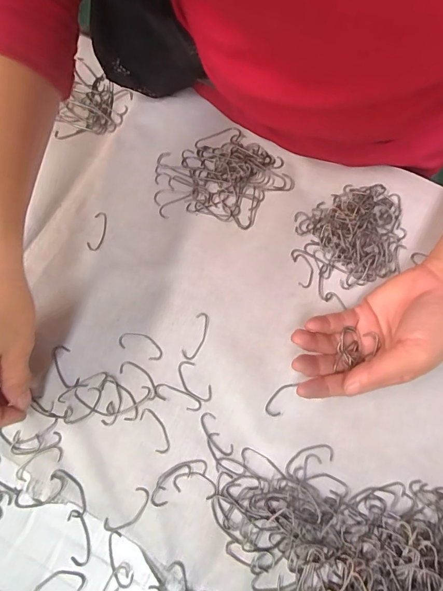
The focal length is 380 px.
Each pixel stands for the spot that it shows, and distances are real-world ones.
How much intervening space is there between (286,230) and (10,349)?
9.30 inches

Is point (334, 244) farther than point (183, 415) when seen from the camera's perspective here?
Yes

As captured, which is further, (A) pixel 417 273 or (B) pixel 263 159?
(B) pixel 263 159

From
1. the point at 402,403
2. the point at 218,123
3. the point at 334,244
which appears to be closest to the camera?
the point at 402,403

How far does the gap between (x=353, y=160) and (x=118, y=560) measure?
1.241 feet

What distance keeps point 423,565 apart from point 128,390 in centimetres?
24.5

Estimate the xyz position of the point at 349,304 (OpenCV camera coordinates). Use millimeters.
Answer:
(110, 8, 322)

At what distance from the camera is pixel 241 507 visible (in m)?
0.281

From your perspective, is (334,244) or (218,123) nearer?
(334,244)

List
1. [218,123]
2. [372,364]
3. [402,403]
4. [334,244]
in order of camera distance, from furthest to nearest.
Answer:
[218,123], [334,244], [402,403], [372,364]

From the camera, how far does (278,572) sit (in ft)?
0.891

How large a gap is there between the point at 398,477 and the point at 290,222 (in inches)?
8.82

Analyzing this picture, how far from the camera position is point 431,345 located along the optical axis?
247 mm

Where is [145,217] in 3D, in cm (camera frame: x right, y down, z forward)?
(-7.0, -7.2, 34.6)

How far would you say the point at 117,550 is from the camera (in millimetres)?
275

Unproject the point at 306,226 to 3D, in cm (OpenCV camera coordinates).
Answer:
(7.7, -6.2, 33.8)

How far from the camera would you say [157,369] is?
309mm

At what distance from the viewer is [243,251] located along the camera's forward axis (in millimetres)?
335

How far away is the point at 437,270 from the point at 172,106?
0.280 m

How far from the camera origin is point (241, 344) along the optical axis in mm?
312

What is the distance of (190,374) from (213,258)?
0.102m

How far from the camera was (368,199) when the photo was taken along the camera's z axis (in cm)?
33.2

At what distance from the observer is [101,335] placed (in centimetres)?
31.5
